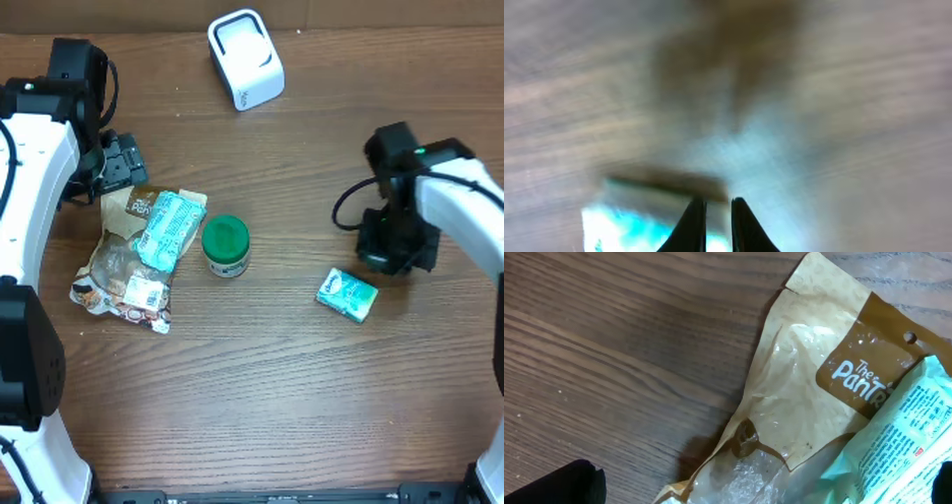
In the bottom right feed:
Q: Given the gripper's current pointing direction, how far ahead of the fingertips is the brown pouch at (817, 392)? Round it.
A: 0.09 metres
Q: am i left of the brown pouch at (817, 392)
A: yes
